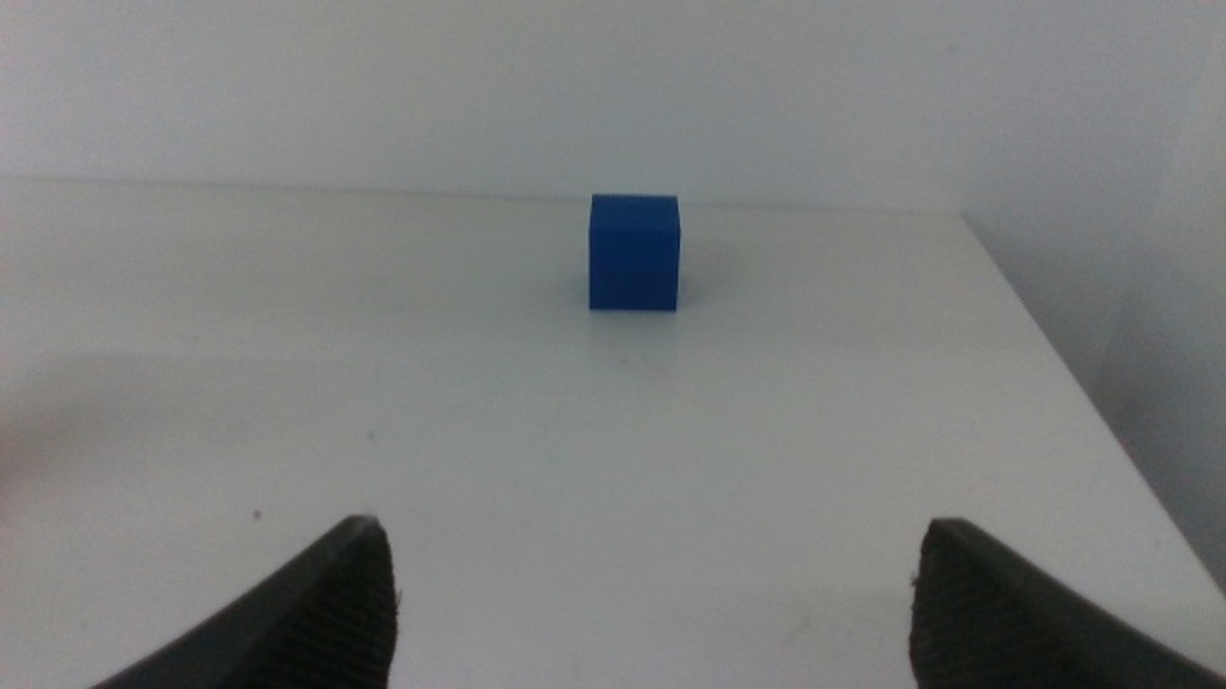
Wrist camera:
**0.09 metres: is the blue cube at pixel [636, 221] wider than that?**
Nope.

